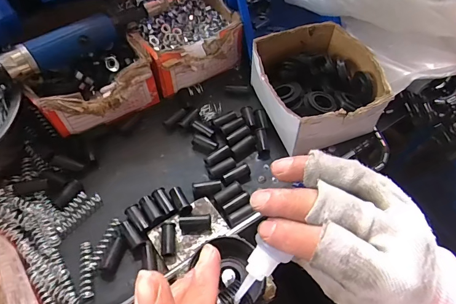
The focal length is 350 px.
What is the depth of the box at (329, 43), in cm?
44.6
